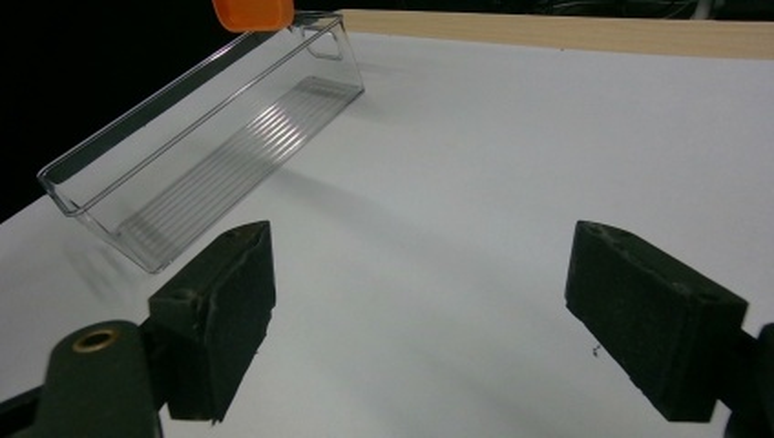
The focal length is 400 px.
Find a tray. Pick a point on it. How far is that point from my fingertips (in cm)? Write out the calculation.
Where the fingertips would meet: pixel (417, 241), depth ≈ 11.2 cm
Tray: pixel (227, 141), depth ≈ 39.1 cm
Forward = object depth - fingertip depth = 39.1 - 11.2 = 27.9 cm
Right of the fingertips ≈ -16.6 cm
Down from the fingertips ≈ -8.2 cm
Distance = sqrt(forward^2 + right^2 + down^2) = sqrt(27.9^2 + (-16.6)^2 + (-8.2)^2) = 33.5 cm
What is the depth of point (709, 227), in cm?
20.0
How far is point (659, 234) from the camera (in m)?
0.205
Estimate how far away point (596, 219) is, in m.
0.222
